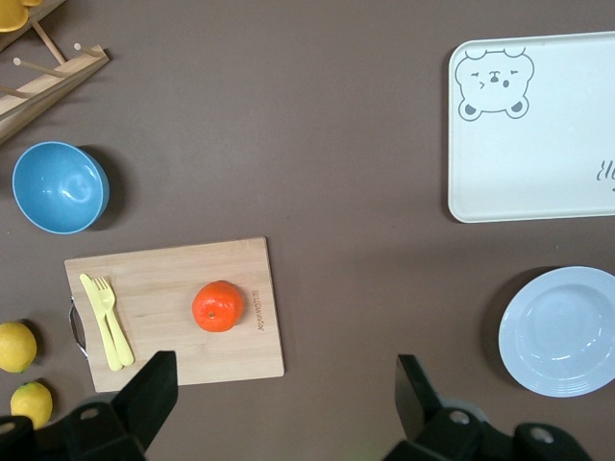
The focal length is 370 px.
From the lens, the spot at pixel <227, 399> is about 0.648 metres away.
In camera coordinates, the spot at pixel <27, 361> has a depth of 0.610 metres.
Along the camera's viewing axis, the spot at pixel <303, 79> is 0.554 metres out.
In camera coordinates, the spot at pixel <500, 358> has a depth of 0.629 metres.
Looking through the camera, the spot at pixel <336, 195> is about 0.583 metres away.
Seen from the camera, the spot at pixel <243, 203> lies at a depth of 0.588 metres.
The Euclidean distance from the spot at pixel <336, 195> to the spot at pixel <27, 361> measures 0.577 metres.
